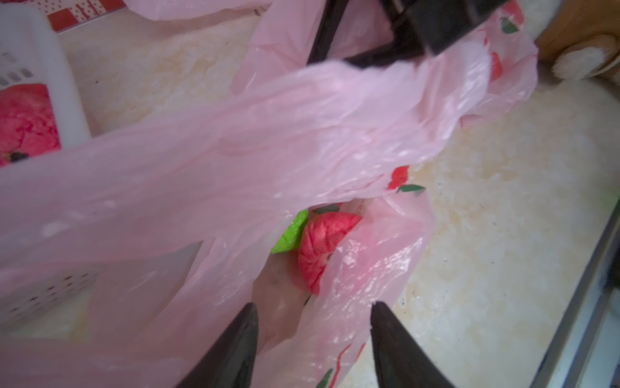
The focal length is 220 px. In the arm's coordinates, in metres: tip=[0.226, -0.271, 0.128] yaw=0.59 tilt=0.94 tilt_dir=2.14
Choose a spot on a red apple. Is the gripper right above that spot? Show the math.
Red apple: at (322, 241)
Spot straight below the gripper: (307, 311)
Offset right in the image ≈ 0.010 m
Offset up in the image ≈ 0.044 m
Image right, in the arm's axes = (cos(yaw), sin(yaw)) = (cos(0.59), sin(0.59)) = (0.831, 0.556)
Image up, in the arm's axes = (-sin(yaw), cos(yaw)) = (-0.556, 0.831)
Move = offset right × image right + offset up × image up = 0.010 × (0.831, 0.556) + 0.044 × (-0.556, 0.831) = (-0.016, 0.042) m
New position = tip + move = (0.226, -0.271) + (-0.016, 0.042) = (0.210, -0.229) m
Length of the move = √((-0.016)² + 0.042²) = 0.045 m
Lined up (within 0.02 m)? 0.045 ≥ 0.02, so no
